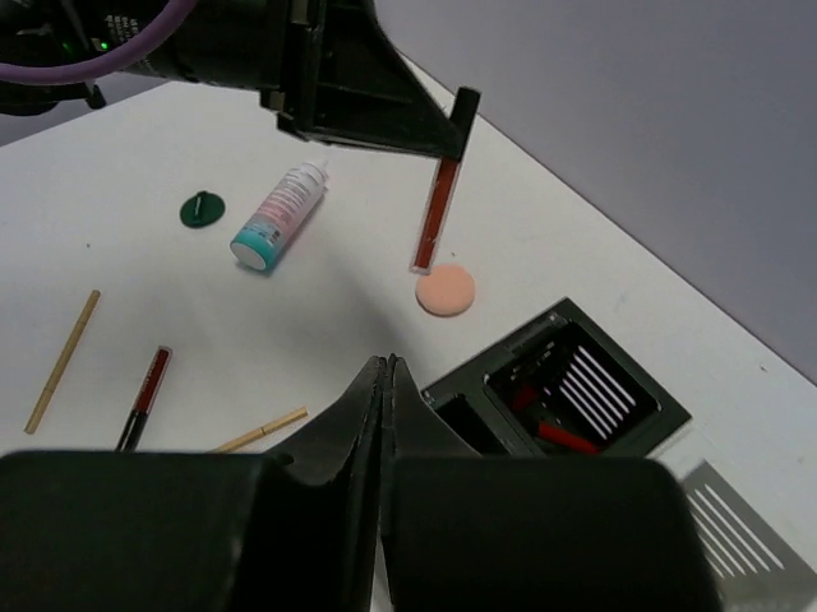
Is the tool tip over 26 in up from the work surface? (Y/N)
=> N
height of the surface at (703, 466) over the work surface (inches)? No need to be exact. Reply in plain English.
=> The surface at (703, 466) is 5 in above the work surface.
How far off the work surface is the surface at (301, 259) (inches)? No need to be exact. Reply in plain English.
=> Measured up from the work surface, the surface at (301, 259) is at 0 in.
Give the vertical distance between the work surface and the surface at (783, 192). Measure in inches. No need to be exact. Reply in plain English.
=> Relative to the work surface, the height of the surface at (783, 192) is 5 in.
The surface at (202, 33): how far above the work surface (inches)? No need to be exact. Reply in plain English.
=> The surface at (202, 33) is 11 in above the work surface.
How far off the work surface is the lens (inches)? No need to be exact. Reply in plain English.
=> The camera is 16 in above the work surface.
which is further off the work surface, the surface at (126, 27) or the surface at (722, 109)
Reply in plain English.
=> Of the surface at (126, 27) and the surface at (722, 109), the surface at (126, 27) is higher.
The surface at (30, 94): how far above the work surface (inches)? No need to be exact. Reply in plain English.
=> Measured up from the work surface, the surface at (30, 94) is at 11 in.
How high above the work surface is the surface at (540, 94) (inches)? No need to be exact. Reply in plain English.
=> Relative to the work surface, the height of the surface at (540, 94) is 3 in.
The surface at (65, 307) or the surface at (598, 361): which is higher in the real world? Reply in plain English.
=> Of the surface at (65, 307) and the surface at (598, 361), the surface at (598, 361) is higher.
